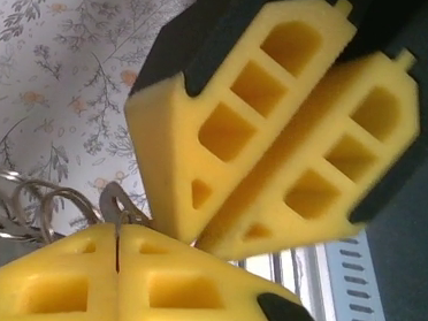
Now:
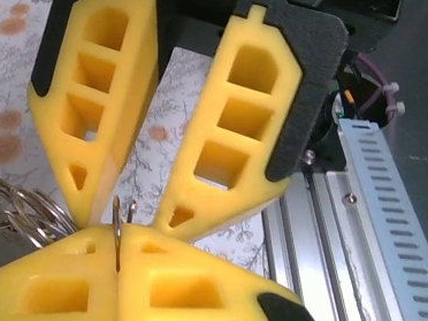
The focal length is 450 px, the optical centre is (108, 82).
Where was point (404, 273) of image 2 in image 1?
hidden
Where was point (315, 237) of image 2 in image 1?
hidden
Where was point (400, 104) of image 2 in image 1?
hidden
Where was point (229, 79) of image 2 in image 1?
moved
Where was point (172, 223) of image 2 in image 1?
moved
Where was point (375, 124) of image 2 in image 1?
hidden
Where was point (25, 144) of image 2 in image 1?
out of view
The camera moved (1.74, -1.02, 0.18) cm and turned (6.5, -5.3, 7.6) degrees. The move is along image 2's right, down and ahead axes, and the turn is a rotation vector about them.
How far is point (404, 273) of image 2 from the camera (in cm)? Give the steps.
Match in image 1: hidden, so can't triangulate
Depth by eye ≈ 35.4 cm
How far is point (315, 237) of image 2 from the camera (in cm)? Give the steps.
Match in image 1: hidden, so can't triangulate
Depth by eye ≈ 38.0 cm
